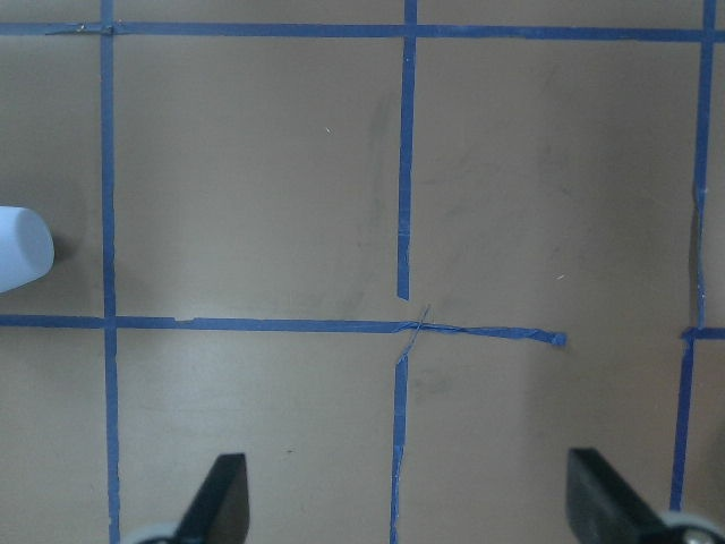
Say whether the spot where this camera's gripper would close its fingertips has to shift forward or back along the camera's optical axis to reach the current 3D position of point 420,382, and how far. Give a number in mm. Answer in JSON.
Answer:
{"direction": "forward", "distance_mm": 280}

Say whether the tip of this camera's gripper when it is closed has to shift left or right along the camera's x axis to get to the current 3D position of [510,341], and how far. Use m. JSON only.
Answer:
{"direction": "right", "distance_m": 0.109}

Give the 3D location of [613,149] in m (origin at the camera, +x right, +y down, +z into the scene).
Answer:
(0.200, -0.100, 0.422)

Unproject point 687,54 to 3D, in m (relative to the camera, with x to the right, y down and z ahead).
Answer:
(0.256, -0.174, 0.414)

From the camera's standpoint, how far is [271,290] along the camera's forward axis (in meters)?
0.435

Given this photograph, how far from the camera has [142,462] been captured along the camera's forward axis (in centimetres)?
44.9

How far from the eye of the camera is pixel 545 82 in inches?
16.45

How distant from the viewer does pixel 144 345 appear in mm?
440

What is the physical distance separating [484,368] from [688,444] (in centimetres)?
18.6

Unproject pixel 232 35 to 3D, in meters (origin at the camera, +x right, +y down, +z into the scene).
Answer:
(-0.104, -0.189, 0.417)

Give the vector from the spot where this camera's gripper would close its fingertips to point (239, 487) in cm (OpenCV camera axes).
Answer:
(-4.5, -0.2, -2.3)

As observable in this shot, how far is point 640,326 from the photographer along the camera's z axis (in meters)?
0.434

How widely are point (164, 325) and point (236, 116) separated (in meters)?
0.182

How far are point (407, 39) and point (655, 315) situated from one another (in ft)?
0.992

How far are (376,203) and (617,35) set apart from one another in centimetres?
23.2

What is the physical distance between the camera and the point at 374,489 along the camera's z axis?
449 millimetres

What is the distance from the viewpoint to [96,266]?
0.435 m

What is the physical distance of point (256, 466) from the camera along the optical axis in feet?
1.470

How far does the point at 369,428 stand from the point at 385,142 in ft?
0.781

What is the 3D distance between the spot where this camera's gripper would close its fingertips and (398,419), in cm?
29.1

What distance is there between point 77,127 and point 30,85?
0.166ft

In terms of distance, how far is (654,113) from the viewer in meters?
0.419
